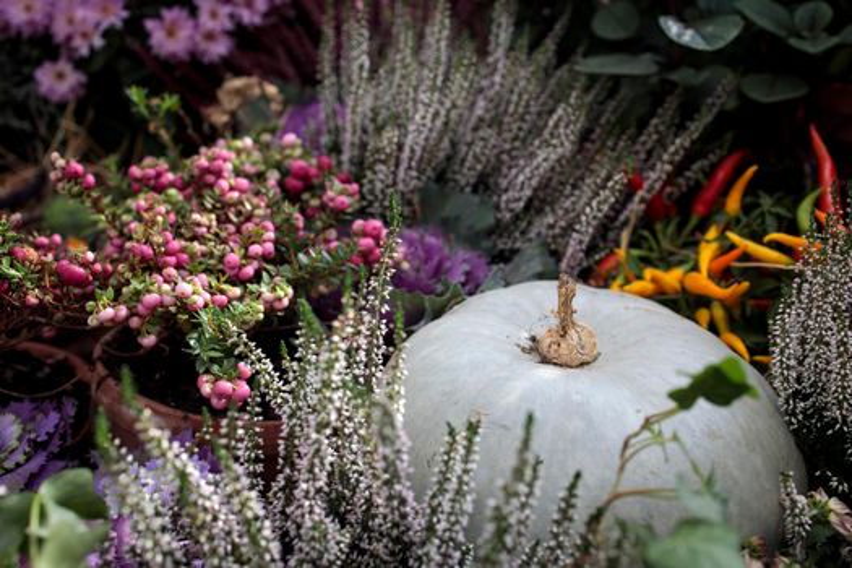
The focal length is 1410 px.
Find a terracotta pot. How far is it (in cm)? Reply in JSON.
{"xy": [161, 411], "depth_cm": 98.3}
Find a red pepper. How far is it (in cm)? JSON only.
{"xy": [823, 172], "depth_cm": 110.5}
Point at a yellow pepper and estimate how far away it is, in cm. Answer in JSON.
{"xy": [760, 250], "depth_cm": 105.0}
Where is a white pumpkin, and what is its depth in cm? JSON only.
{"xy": [591, 404], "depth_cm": 87.2}
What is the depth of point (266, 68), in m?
1.39
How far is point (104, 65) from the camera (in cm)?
147.1
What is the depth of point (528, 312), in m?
0.99
